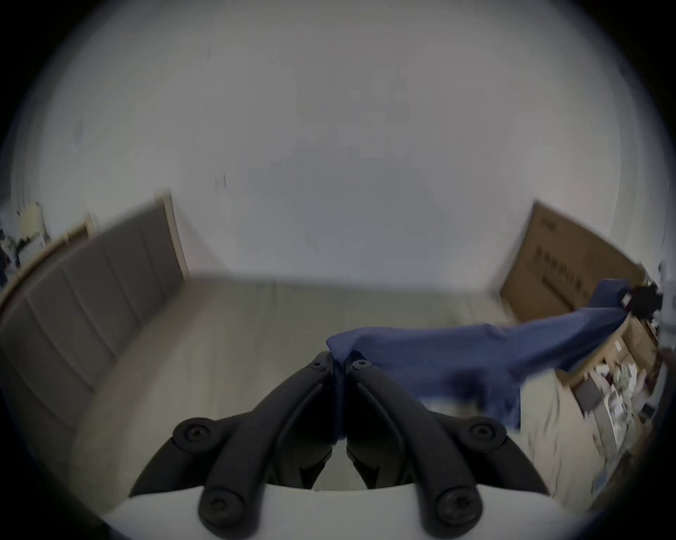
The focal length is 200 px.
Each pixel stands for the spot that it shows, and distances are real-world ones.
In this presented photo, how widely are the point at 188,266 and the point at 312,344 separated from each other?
0.690 metres

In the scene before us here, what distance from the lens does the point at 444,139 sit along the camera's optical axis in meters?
0.488

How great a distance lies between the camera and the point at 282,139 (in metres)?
0.505

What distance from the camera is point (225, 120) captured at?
0.453 m

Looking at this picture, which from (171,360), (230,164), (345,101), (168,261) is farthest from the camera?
(168,261)

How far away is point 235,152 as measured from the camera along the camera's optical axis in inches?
20.31

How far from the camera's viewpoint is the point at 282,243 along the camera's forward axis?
694 mm

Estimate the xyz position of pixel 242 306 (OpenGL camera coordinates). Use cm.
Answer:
(-30.0, -11.3, -57.7)

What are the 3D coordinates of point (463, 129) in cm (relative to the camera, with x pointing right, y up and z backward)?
(40.8, 46.3, -45.9)

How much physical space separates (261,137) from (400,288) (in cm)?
71.6

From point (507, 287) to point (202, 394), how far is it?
119.0 cm

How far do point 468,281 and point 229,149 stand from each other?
3.511ft

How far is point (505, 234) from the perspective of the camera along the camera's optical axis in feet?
2.132

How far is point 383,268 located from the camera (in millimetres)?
746

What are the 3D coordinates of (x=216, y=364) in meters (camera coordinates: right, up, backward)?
(-0.292, -0.224, -0.389)

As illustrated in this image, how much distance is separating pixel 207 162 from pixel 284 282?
0.518 m

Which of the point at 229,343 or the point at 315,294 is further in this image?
the point at 315,294

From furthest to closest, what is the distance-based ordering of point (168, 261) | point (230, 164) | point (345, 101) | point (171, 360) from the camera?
point (168, 261), point (230, 164), point (345, 101), point (171, 360)

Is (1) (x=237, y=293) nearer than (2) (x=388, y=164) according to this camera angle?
No

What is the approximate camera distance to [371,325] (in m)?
0.558

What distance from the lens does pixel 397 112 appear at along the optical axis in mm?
456

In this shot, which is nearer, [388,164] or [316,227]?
[388,164]

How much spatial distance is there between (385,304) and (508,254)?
0.649 m
